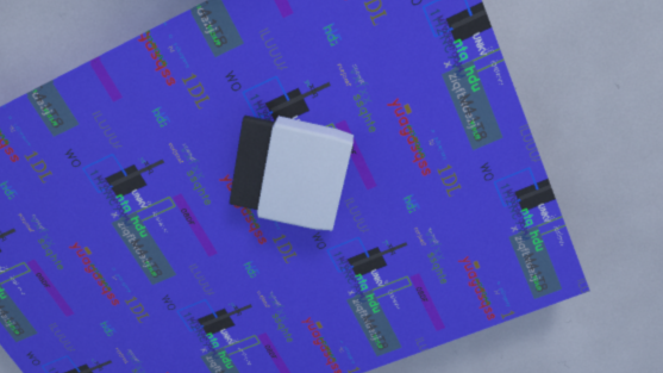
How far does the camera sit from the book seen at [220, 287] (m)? 0.237 m
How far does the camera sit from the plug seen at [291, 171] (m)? 0.207 m
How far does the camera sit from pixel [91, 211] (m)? 0.228 m
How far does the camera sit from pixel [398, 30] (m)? 0.199 m
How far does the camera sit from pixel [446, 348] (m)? 0.264 m
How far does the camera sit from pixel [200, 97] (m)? 0.210 m
